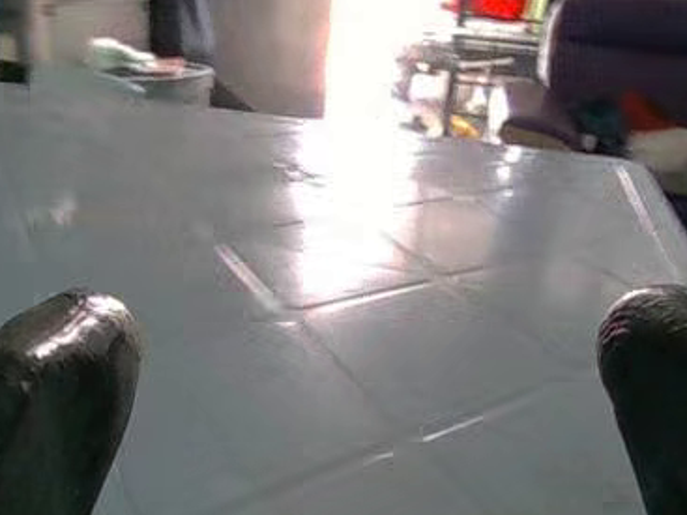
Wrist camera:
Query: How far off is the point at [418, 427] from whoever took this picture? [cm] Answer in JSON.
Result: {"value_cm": 29.5}
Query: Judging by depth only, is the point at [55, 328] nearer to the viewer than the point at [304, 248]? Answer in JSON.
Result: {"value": true}
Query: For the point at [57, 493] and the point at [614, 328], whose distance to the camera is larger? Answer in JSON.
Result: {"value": "point at [614, 328]"}
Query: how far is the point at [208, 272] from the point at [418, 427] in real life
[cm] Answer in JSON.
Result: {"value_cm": 17.2}
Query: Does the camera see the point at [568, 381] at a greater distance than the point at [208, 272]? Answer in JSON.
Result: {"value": false}
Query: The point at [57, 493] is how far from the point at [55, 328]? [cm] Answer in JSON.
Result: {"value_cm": 1.8}
